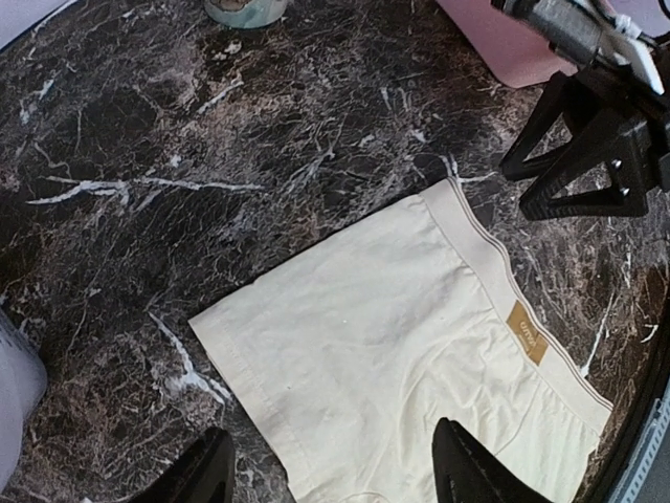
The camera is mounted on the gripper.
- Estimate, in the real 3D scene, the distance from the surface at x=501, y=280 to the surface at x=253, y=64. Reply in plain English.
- The straight-line distance between the surface at x=501, y=280 and the surface at x=253, y=64 is 25.5 centimeters.
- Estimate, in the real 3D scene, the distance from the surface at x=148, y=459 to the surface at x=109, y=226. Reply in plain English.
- The straight-line distance between the surface at x=148, y=459 and the surface at x=109, y=226 is 14.8 centimeters.
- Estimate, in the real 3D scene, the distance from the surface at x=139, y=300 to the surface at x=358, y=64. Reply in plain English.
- The straight-line distance between the surface at x=139, y=300 and the surface at x=358, y=64 is 24.4 centimeters.
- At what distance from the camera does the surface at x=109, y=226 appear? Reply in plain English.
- Along the camera's viewing axis, the surface at x=109, y=226 is 20.0 centimeters out.
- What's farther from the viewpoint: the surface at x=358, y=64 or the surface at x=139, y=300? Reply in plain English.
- As for the surface at x=358, y=64 and the surface at x=139, y=300, the farther away is the surface at x=358, y=64.
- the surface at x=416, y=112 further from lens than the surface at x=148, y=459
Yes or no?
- yes
